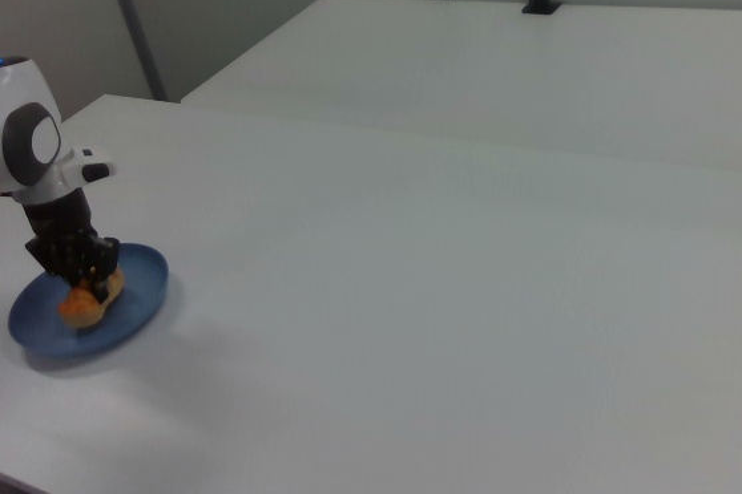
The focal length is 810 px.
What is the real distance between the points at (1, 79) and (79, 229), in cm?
22.4
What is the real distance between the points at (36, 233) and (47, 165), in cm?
16.1
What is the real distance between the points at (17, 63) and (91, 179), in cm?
17.2
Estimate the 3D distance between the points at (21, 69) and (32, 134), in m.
0.096
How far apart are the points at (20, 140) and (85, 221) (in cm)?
19.9
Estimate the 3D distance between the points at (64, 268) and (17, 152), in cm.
26.5
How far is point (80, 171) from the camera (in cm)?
102.9
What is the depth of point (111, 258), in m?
1.088
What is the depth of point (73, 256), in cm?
108.1
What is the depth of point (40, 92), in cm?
97.4
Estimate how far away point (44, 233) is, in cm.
104.2
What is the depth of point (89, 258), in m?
1.106
